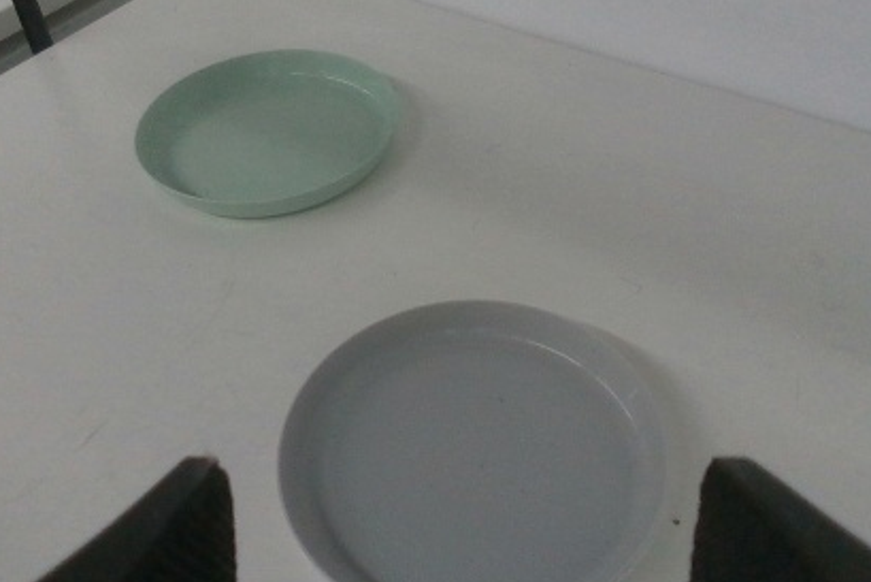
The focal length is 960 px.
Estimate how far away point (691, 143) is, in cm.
64.0
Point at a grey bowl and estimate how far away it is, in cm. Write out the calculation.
Pixel: (475, 461)
Edge pixels: (293, 405), (658, 527)
Apparent size = √((658 - 293)² + (527 - 405)²) = 385 px
True size ≈ 18.5 cm
Distance = focal length · true size / apparent size = 960 · 18.5 / 385 = 46.1 cm
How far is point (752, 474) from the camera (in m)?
0.11
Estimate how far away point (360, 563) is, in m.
0.44
